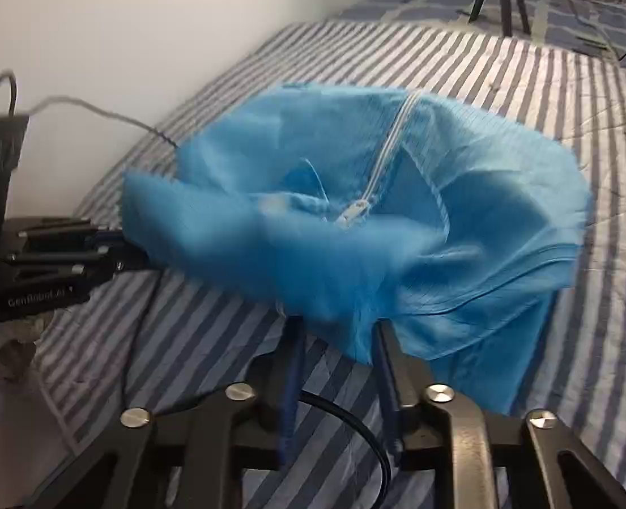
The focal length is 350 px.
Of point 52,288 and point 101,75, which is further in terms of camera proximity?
point 101,75

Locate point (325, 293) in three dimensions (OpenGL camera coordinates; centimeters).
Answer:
(0.5, -1.7, -15.2)

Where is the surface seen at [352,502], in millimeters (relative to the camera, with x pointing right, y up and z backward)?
(19, -138, -159)

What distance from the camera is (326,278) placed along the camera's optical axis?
150 millimetres

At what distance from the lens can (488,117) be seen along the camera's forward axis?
242 millimetres

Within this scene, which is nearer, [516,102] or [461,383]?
[461,383]

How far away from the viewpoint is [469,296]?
17.2 centimetres

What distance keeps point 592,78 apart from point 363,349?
48.7cm

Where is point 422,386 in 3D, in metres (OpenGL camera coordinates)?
(0.026, -0.033, -0.080)

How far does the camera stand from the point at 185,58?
19.26 inches

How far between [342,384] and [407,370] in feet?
0.411

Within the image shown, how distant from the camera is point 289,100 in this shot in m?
0.330

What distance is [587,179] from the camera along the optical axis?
0.240 metres

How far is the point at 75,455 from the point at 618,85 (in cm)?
74.8

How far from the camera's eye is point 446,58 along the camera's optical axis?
409 mm

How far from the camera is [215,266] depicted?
16.8 cm

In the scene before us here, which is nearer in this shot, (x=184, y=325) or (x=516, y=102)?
(x=184, y=325)

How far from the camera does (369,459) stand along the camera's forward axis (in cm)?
17.1

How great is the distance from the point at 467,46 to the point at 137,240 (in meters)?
0.508

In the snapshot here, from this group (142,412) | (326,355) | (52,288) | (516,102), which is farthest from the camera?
(516,102)

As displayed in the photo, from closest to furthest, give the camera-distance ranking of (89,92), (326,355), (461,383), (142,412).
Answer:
(142,412) < (461,383) < (326,355) < (89,92)

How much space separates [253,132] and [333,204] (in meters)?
0.114

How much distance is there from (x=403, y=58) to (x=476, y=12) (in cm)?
25.4
